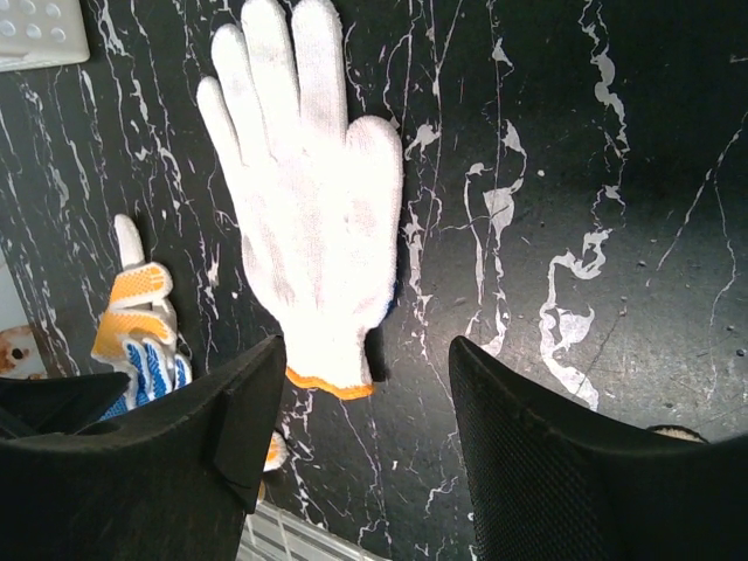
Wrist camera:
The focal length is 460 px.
<question>If an ultrasonic sensor beside the lens pinged both, which echo would return last: the blue glove seen at x=157, y=376 or the cream glove seen at x=312, y=180?</question>
<answer>the blue glove</answer>
<question>Sweeping a vertical line from the image's left edge toward its right, would it reach the cream glove seen at x=312, y=180 before the blue glove seen at x=157, y=376?</question>
<answer>no</answer>
<question>If the photo were flipped vertically, which side would the blue glove seen at x=157, y=376 be on, left or right?</question>
<answer>left</answer>
